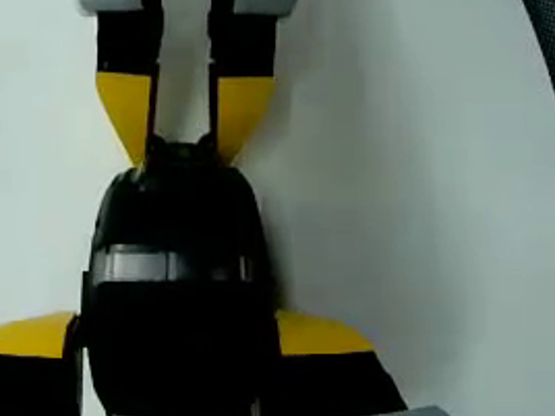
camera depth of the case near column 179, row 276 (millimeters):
93
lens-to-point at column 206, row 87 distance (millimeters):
203
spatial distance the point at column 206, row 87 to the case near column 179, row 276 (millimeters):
133
